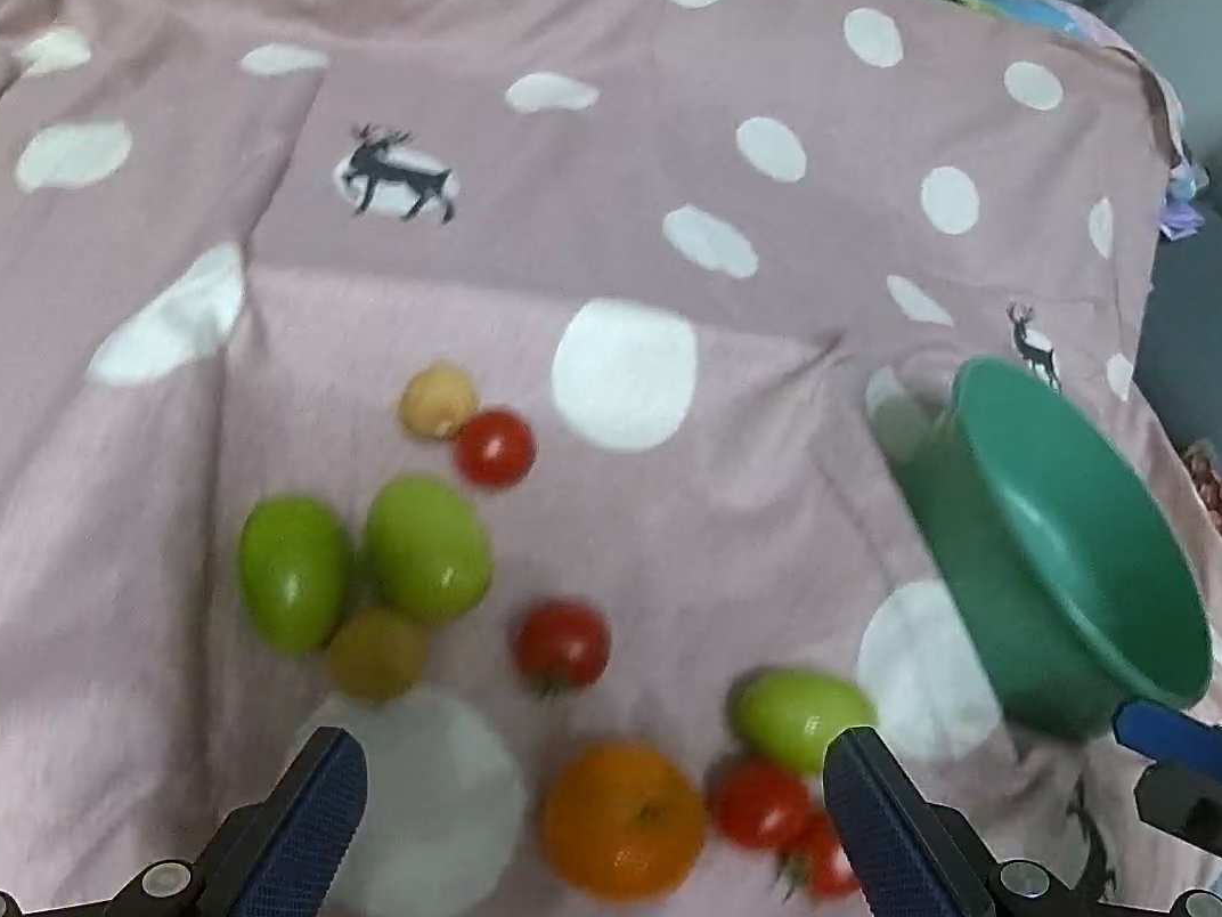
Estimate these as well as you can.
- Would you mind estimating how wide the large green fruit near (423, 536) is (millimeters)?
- My estimate is 36 millimeters.
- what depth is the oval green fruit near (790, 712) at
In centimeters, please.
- I'd estimate 21.2 centimeters.
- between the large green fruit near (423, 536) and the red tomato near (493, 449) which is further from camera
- It would be the red tomato.
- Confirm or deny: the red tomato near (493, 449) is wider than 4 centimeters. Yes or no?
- No.
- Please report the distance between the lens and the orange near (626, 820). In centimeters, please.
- The camera is 16.6 centimeters from the orange near (626, 820).
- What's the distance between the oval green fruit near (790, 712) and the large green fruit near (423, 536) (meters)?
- The distance is about 0.124 meters.
